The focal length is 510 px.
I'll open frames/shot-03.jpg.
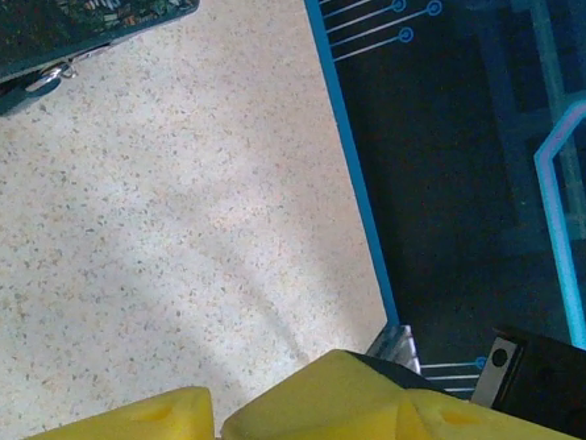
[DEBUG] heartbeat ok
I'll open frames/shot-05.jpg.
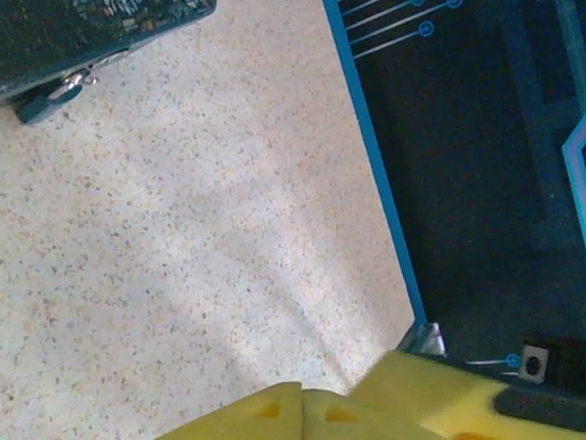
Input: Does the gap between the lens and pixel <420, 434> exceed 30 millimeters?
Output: Yes
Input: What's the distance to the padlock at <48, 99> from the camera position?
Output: About 236 millimeters
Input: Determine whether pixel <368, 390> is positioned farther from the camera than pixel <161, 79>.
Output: No
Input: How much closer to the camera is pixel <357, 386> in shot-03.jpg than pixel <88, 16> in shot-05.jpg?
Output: 92 millimeters
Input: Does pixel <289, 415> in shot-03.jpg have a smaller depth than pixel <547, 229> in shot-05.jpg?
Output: Yes
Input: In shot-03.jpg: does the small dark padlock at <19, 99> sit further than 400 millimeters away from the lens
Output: No
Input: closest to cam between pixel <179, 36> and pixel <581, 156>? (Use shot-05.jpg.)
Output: Pixel <179, 36>
